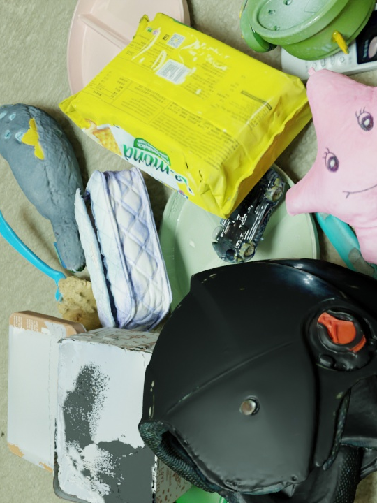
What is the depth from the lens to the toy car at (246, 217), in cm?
65.1
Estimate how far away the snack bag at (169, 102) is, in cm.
64.9
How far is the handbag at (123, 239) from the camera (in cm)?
78.0
